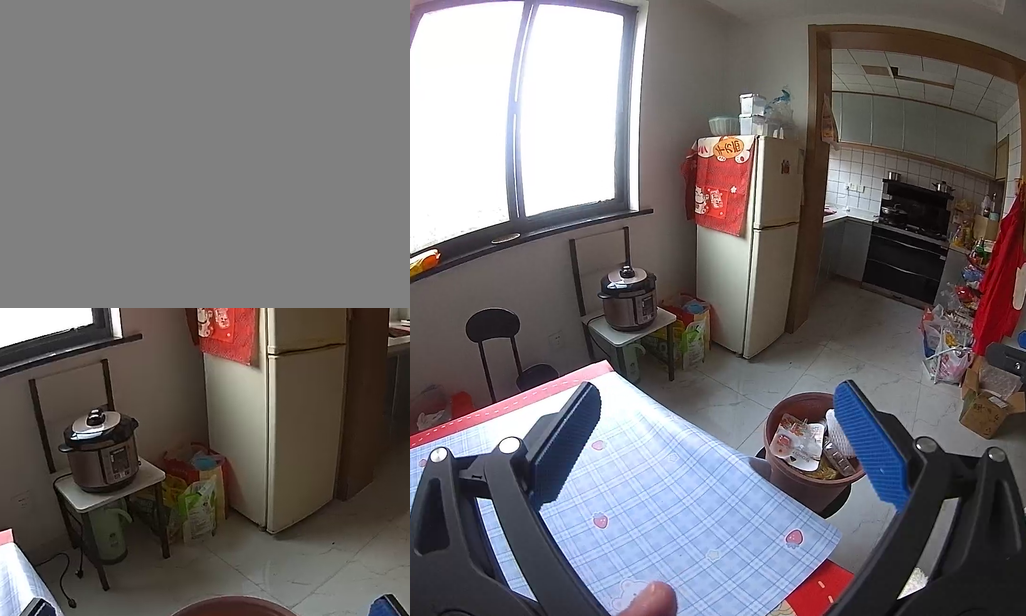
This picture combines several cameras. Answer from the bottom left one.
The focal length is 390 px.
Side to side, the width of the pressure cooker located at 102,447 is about 1 foot.
